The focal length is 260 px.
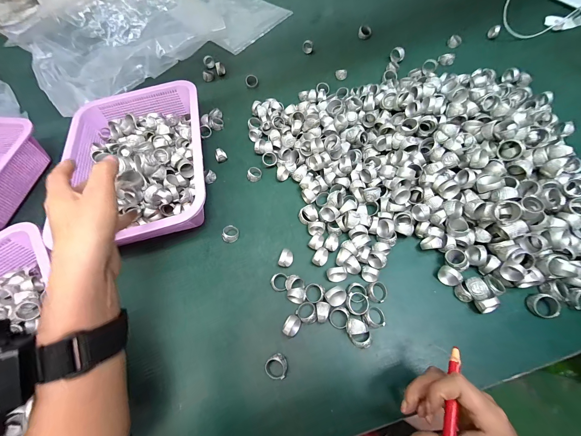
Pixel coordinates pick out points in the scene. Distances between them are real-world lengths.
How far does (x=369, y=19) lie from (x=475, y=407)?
0.766 metres

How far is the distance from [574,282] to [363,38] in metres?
0.599

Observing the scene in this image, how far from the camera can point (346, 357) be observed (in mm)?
313

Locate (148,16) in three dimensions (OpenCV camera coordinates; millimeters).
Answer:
(-378, -537, 688)

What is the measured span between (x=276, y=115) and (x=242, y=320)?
1.196ft

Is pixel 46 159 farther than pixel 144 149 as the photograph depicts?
Yes

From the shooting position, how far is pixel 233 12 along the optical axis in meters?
0.694

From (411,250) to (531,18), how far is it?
639 millimetres

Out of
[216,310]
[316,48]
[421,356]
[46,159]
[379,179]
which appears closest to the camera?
[421,356]

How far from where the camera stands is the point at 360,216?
372mm

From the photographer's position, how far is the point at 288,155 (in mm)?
451

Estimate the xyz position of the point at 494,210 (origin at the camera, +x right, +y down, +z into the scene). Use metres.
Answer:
(0.257, -0.010, 0.324)

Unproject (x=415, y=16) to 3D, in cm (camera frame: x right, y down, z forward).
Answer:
(31.3, -50.5, 64.4)

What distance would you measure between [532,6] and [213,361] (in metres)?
0.978

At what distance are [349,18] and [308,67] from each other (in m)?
0.200

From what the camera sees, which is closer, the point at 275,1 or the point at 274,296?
the point at 274,296

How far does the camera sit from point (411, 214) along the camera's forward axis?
1.200ft

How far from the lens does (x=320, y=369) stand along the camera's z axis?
31.2 centimetres

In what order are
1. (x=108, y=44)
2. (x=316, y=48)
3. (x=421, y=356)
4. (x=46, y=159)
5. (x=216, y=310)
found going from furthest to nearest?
(x=108, y=44), (x=316, y=48), (x=46, y=159), (x=216, y=310), (x=421, y=356)

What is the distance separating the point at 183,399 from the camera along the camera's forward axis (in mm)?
308

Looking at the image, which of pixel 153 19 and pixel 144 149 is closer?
pixel 144 149

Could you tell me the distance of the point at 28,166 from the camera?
468mm

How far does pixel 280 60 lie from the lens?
1.986ft
